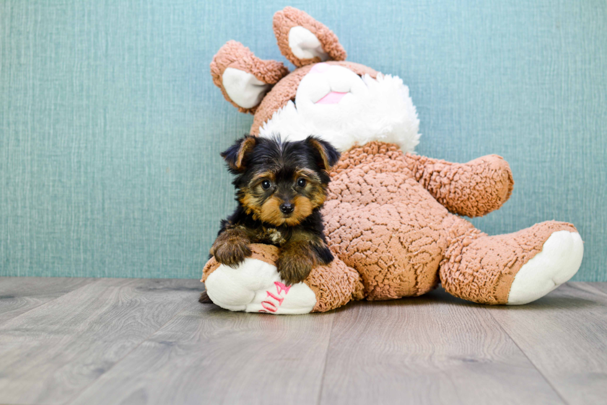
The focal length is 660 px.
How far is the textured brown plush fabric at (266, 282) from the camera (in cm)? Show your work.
Edges: (202, 273), (364, 287)
True size ≈ 17.0 cm
Size in the image = √((364 - 202)² + (287 - 273)²) = 163 px
Depth = focal length · true size / size in the image = 660 · 17.0 / 163 = 68.8 cm
